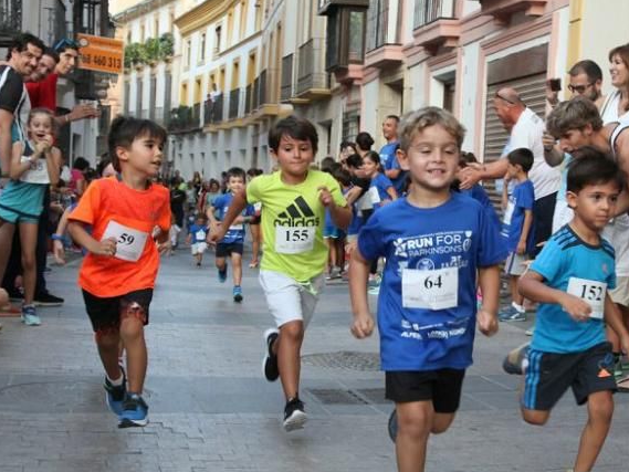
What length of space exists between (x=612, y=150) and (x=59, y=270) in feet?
35.6

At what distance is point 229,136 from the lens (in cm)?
5189

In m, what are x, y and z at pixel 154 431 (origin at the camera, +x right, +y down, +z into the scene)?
(-0.81, 0.99, 5.90)

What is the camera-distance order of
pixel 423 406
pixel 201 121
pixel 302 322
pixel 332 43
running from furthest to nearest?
pixel 201 121, pixel 332 43, pixel 302 322, pixel 423 406

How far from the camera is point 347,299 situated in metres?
13.7

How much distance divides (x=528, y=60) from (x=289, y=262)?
10.2 metres

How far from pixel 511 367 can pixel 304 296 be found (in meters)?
1.66

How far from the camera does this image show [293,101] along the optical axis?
34431 millimetres

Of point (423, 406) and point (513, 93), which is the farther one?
point (513, 93)

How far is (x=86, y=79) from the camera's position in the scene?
33.2 meters

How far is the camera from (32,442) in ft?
18.2

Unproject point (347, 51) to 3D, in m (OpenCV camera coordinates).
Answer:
(0.78, -4.31, 27.06)

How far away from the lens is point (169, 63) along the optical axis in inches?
2682

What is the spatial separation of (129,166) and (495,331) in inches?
101

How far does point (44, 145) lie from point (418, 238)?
5.83 meters

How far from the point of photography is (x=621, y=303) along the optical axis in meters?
7.39

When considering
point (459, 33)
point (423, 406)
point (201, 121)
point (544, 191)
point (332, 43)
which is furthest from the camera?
point (201, 121)

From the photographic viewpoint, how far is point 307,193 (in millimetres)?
6250

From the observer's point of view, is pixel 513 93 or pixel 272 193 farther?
pixel 513 93

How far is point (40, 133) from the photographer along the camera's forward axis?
32.2 ft

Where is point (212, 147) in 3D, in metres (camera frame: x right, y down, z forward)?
(-4.81, -4.20, 55.40)

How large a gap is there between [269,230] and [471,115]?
501 inches

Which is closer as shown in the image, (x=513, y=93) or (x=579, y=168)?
(x=579, y=168)
